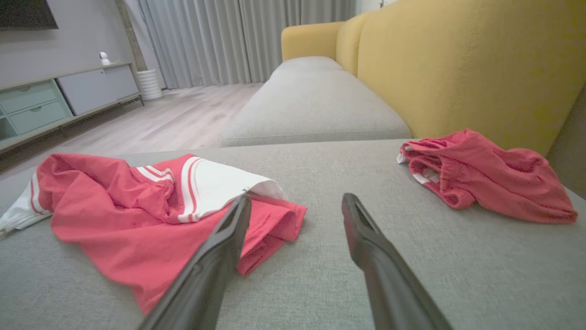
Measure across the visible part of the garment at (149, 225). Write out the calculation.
True size ≈ 15.8 cm
Edges: (117, 282), (191, 154)
Apparent size = sqrt((191 - 117)^2 + (282 - 154)^2) = 148 px
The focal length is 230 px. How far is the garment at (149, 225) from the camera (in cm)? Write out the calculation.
Distance = focal length * true size / apparent size = 230 * 15.8 / 148 = 24.6 cm
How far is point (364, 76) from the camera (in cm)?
124.4
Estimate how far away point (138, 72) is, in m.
2.75
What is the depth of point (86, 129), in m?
2.11
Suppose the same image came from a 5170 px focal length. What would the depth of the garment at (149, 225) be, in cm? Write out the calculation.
Distance = focal length * true size / apparent size = 5170 * 15.8 / 148 = 551.9 cm
